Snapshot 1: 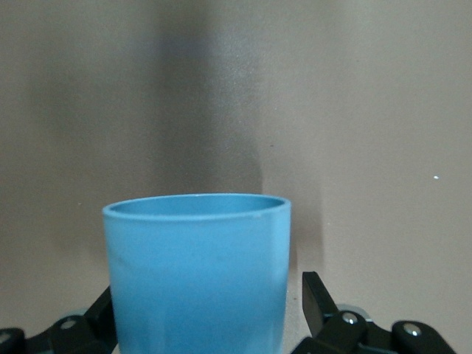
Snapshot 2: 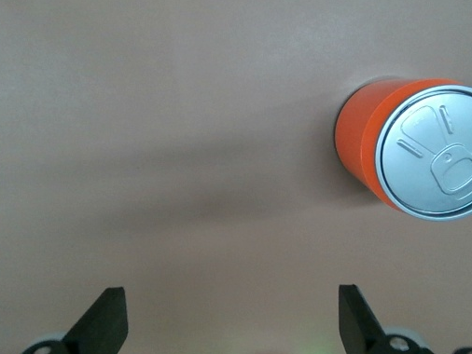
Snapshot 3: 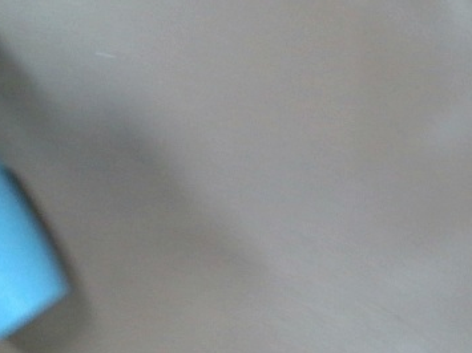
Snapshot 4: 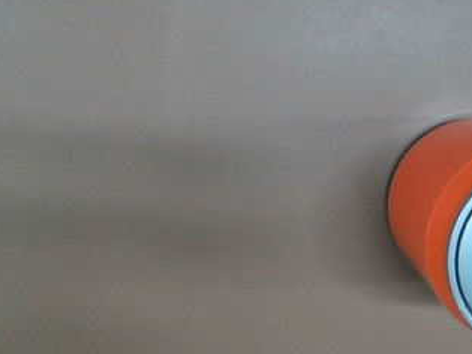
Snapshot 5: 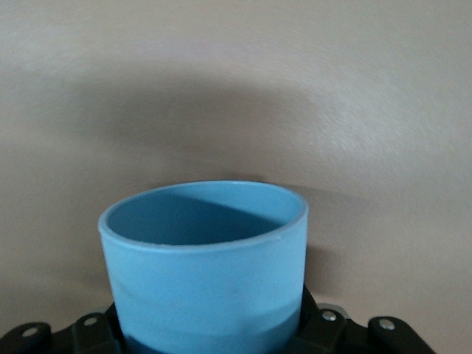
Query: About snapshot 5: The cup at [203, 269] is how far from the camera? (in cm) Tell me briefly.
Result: 7.8 cm from the camera.
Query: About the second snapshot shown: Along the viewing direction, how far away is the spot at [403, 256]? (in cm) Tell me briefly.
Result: Roughly 64.8 cm.
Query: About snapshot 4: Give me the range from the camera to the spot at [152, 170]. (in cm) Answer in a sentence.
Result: Its depth is about 63.0 cm.
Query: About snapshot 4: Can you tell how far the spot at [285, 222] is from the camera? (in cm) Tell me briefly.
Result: Maybe 62.9 cm.
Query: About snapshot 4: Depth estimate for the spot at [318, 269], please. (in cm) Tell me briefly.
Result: Estimated at 63.7 cm.
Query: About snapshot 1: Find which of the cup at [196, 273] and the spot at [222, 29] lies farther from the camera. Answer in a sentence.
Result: The spot at [222, 29] is the farther one.
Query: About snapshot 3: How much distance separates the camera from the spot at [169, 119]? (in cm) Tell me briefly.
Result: Around 36.0 cm.
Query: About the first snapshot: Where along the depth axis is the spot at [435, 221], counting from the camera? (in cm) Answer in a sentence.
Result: It's about 17.0 cm away.
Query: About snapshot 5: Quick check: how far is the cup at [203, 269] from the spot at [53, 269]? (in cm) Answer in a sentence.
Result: It comes to 14.0 cm.
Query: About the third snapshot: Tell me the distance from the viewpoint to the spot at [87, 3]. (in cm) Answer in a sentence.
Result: The depth is 36.9 cm.
